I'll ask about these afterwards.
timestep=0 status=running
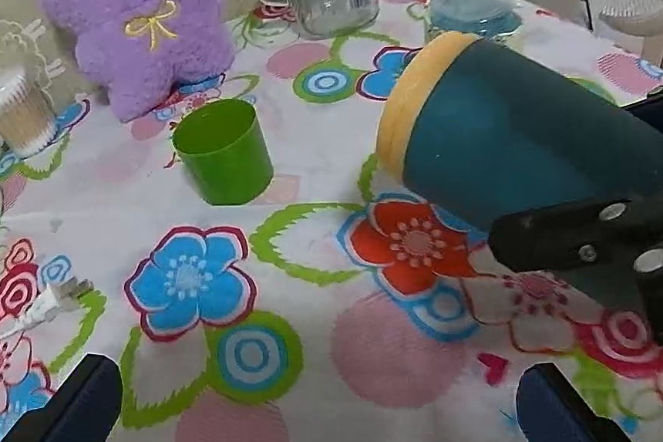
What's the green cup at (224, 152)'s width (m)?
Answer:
0.049 meters
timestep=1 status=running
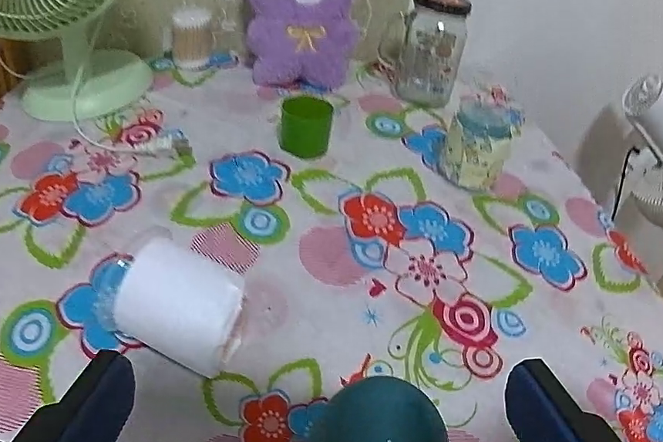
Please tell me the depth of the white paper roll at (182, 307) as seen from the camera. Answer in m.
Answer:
0.256 meters
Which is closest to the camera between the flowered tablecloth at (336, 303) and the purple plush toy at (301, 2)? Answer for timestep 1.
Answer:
The flowered tablecloth
